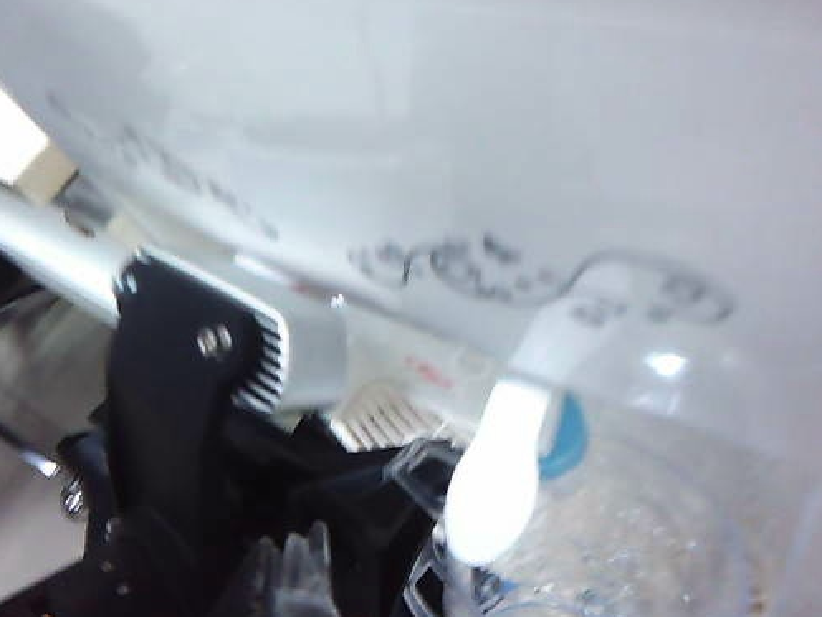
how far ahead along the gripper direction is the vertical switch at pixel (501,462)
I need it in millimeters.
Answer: 62mm
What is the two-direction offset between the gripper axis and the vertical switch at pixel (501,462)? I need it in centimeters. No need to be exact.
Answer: Right: 4cm; down: 5cm
